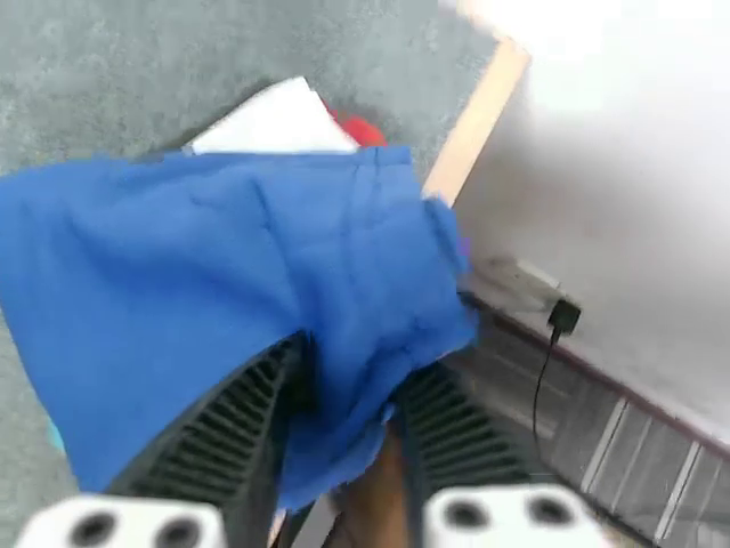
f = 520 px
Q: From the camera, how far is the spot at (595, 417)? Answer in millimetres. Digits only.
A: 1362
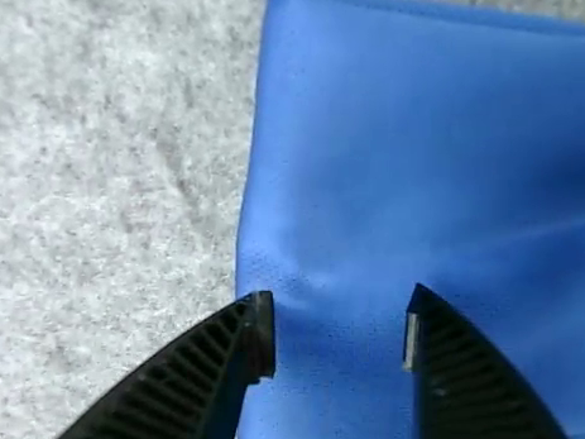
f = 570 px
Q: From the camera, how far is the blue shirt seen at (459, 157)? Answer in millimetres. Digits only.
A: 127
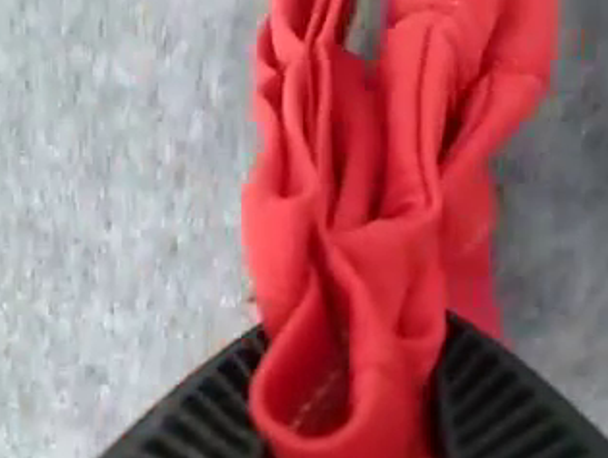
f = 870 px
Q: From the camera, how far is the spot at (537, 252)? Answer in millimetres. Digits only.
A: 241
